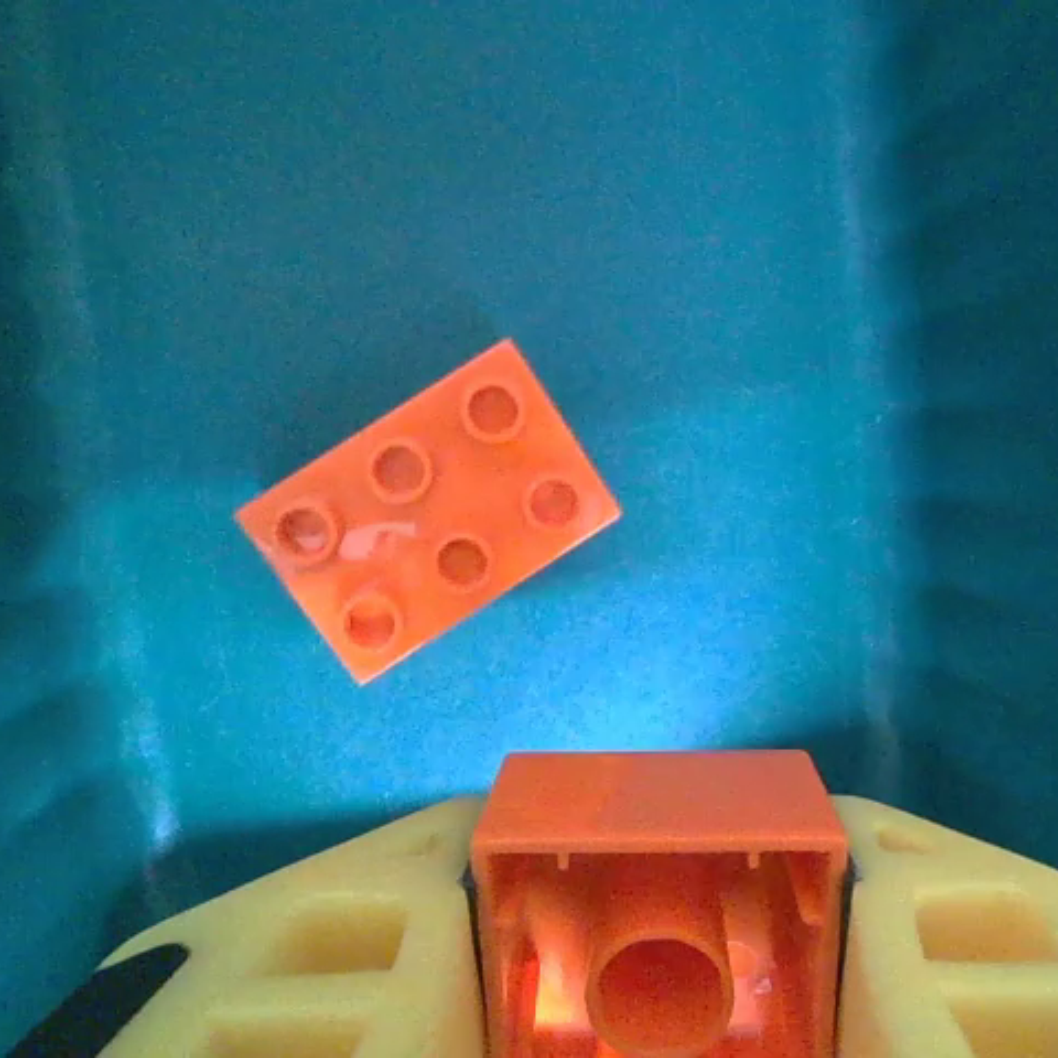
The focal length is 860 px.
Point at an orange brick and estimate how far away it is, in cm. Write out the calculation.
Position in the image: (660, 827)
Endpoints: (477, 904), (843, 904)
Size in the image = 843 - 477 = 366 px
True size ≈ 2.9 cm
Distance from the camera = focal length · true size / size in the image = 860 · 2.9 / 366 = 6.8 cm
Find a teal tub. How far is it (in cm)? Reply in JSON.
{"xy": [986, 331], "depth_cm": 13.2}
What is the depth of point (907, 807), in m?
0.161
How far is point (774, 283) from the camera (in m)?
0.149
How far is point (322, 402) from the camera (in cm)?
14.0
